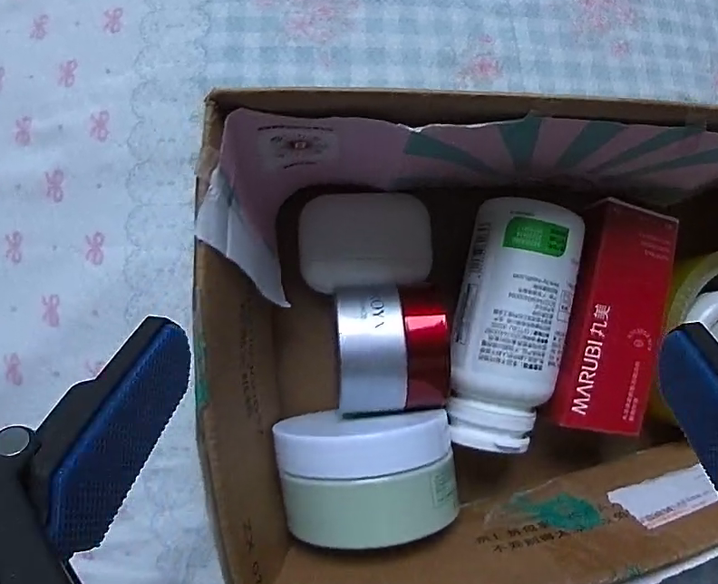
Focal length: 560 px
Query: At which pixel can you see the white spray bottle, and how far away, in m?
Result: I can't see the white spray bottle here.
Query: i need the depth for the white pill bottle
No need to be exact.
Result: 0.21 meters from the camera.
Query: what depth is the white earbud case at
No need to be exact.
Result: It's 0.23 meters away.
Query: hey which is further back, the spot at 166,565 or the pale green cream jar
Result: I think the spot at 166,565.
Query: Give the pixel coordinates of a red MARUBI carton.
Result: 616,319
